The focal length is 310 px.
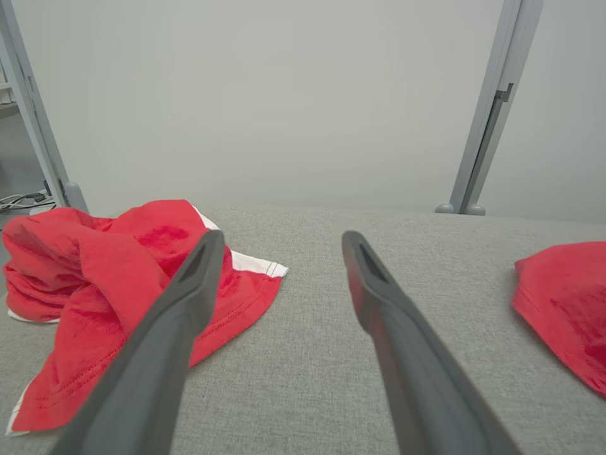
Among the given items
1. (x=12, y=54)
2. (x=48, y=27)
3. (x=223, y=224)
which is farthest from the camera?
(x=12, y=54)

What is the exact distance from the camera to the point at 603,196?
2.168 ft

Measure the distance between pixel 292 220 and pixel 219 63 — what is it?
0.408 m

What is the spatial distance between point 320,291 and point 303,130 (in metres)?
0.458

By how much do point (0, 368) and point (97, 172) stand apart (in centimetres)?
67.6

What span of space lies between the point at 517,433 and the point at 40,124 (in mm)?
1030

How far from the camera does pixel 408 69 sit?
572 mm

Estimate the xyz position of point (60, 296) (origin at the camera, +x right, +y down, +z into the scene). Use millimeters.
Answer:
(-206, 59, 248)

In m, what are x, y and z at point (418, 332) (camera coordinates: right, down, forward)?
(0.026, 0.023, 0.069)

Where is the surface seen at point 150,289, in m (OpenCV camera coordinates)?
(-0.110, 0.045, 0.216)

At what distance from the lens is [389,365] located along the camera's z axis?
0.070 m

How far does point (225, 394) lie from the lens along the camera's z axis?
0.666ft

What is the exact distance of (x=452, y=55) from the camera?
554 mm

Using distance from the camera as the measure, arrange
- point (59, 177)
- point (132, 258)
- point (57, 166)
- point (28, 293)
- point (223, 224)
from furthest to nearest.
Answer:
point (59, 177) → point (57, 166) → point (223, 224) → point (28, 293) → point (132, 258)

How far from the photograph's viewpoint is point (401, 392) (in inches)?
2.47

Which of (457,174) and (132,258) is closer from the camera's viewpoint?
(132,258)

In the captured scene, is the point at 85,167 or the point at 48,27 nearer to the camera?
the point at 48,27

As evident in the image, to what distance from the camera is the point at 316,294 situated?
0.914ft

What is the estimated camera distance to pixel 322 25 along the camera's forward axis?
0.549 meters

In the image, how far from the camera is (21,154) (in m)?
1.612

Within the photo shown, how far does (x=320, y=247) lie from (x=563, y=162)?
616 millimetres

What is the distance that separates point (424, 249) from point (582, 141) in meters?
0.541
